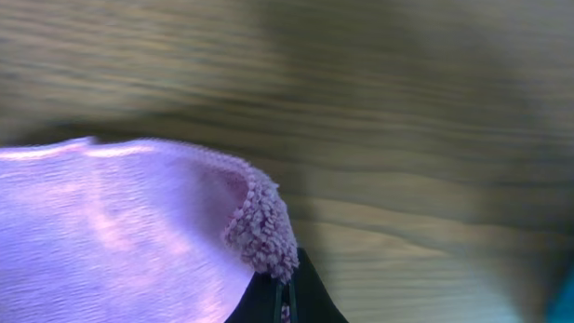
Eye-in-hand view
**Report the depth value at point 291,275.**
74 millimetres.

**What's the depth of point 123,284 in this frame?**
146 millimetres.

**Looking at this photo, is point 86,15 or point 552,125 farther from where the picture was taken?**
Point 552,125.

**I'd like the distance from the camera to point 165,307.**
148 millimetres.

